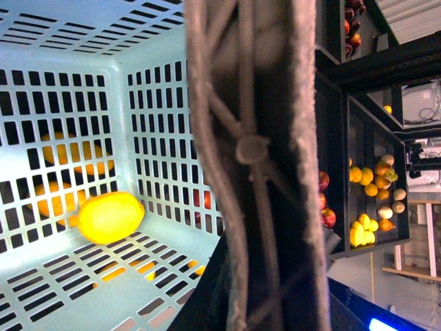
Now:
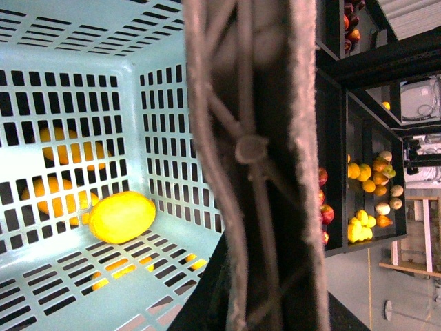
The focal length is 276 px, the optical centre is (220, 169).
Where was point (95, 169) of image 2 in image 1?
moved
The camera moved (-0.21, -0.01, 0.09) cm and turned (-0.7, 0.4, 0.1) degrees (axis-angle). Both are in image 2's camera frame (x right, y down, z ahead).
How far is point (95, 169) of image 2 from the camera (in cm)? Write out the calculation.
In image 1: it moved, so can't triangulate
Estimated depth ≈ 31.8 cm
